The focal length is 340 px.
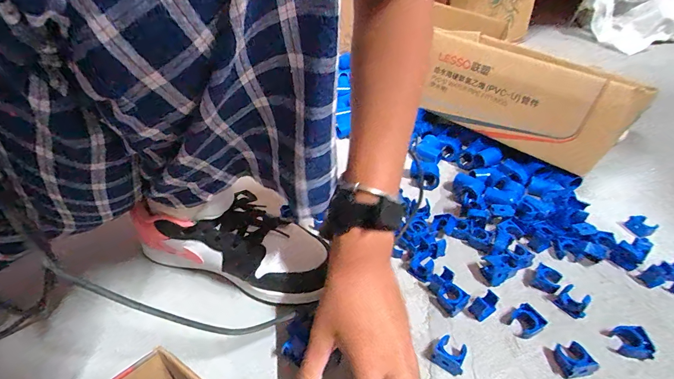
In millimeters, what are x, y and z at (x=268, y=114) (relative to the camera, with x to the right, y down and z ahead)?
(-48, -52, 240)

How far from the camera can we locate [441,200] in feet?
1.721

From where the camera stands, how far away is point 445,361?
32.1cm

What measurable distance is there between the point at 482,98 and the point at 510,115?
0.158ft

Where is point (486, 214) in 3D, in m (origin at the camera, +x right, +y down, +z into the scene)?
(0.200, 0.034, 0.464)

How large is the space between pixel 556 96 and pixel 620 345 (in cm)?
31.5

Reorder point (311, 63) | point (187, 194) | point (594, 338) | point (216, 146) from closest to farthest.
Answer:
point (311, 63)
point (216, 146)
point (187, 194)
point (594, 338)

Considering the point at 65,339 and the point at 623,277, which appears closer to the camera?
the point at 65,339

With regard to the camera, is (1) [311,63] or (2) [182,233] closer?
(1) [311,63]

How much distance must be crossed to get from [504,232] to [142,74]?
1.440 ft

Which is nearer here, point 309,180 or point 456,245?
point 309,180

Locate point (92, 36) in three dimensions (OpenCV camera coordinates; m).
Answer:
(-0.099, -0.062, 0.139)

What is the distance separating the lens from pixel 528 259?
41.3cm

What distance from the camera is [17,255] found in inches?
13.04

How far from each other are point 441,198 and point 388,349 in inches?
12.17

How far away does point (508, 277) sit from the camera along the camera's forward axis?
15.89 inches

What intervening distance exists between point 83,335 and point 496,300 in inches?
16.95

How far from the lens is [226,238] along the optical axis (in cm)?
35.9

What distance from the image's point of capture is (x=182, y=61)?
0.525ft

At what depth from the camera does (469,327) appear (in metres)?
0.359

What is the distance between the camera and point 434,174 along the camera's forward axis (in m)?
0.535

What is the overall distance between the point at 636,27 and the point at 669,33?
0.388 feet

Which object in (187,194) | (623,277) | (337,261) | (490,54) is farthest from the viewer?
(490,54)
